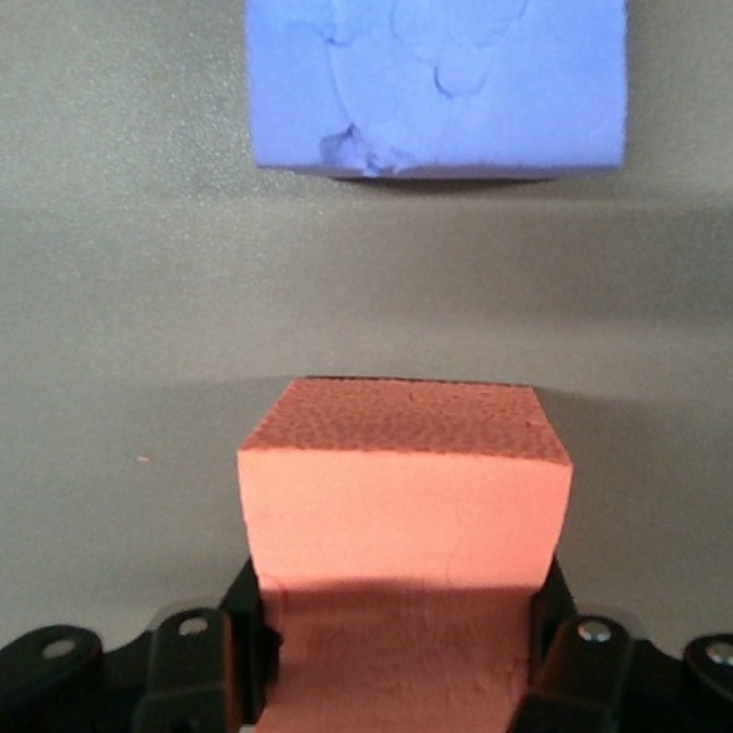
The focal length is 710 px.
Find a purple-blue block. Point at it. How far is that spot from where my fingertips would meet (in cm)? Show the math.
Where the fingertips would meet: at (407, 594), depth ≈ 16.4 cm
Purple-blue block: at (437, 28), depth ≈ 11.0 cm
Ahead = object depth - fingertip depth = 11.0 - 16.4 = -5.4 cm
Right of the fingertips ≈ 0.8 cm
Down from the fingertips ≈ -10.9 cm
Distance = sqrt(ahead^2 + right^2 + down^2) = sqrt((-5.4)^2 + 0.8^2 + (-10.9)^2) = 12.2 cm
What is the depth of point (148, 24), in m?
0.167
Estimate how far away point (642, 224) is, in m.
0.172
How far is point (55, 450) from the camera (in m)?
0.186
